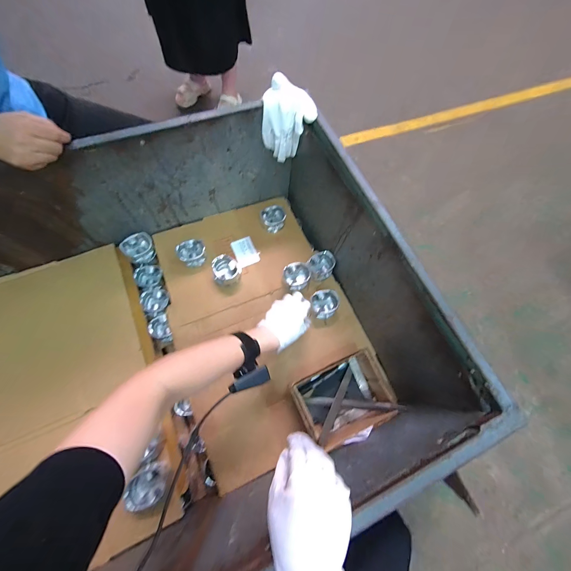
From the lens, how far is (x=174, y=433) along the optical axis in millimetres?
603

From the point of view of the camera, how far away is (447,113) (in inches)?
65.96

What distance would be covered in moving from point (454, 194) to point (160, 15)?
1.612m

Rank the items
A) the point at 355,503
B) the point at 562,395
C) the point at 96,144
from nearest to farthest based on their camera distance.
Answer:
the point at 355,503
the point at 96,144
the point at 562,395

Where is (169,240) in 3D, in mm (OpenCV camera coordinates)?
(-339, -131, 749)

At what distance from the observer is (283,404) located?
63.1 centimetres

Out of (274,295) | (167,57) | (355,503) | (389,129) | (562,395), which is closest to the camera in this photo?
(355,503)

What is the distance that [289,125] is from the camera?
0.598m

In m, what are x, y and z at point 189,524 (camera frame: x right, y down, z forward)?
(-0.182, 0.454, 0.487)

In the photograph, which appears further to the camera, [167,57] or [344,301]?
[167,57]

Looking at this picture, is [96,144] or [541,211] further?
[541,211]

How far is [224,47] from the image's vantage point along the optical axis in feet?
4.280

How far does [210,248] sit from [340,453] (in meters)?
0.611

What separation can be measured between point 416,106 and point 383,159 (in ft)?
1.520

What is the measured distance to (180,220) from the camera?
77.7 cm

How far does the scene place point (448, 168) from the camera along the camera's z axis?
1.296 m

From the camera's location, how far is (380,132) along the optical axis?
5.295 ft

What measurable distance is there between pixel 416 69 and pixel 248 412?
1.950 meters

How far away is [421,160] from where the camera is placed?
140.9 cm

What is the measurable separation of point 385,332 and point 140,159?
68.4cm

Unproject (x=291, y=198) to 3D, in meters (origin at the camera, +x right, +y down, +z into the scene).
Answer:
(0.018, -0.290, 0.850)

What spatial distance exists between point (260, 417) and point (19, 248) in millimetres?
732

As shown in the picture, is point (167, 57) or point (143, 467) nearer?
point (143, 467)
